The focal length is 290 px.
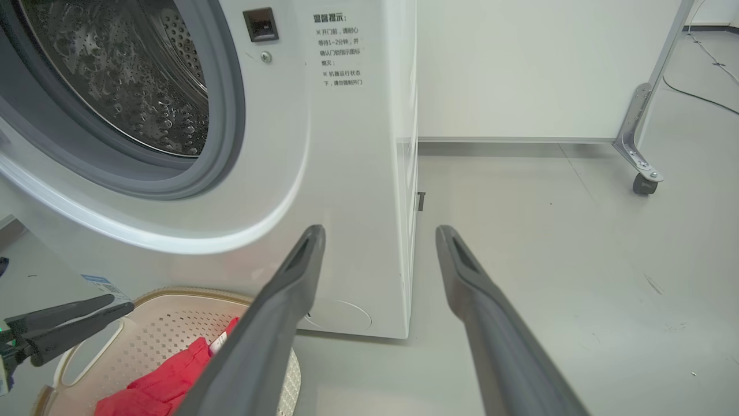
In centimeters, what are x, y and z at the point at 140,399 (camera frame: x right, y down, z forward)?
(-29.5, 22.4, 35.0)

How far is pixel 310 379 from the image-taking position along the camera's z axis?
17.94 inches

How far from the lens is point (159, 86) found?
0.571m

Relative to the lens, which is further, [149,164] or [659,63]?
[659,63]

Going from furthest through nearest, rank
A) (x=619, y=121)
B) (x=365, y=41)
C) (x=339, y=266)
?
(x=619, y=121), (x=339, y=266), (x=365, y=41)

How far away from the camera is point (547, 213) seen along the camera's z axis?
0.688 metres

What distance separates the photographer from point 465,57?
694 mm

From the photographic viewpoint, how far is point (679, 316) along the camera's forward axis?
46.2 cm

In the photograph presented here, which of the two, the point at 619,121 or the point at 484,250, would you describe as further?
the point at 619,121

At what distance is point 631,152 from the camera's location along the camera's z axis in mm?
731

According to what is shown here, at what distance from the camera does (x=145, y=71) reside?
0.546 meters

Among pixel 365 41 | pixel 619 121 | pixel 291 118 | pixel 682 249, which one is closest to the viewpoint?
pixel 365 41

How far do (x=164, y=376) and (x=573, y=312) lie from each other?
663 mm

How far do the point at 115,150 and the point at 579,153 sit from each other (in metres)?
1.113

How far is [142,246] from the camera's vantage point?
38.4 cm

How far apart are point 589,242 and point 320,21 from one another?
27.06 inches

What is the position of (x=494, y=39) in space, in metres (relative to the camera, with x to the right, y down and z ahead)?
(0.295, -0.440, 0.656)

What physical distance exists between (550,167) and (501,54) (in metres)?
0.356

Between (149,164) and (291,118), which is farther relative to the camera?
(149,164)

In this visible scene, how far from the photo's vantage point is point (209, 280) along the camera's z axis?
1.362 ft

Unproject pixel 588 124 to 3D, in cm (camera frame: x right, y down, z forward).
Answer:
(59.5, -27.7, 75.0)

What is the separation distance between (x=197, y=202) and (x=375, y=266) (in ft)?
0.744

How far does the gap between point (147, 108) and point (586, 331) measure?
2.910 feet
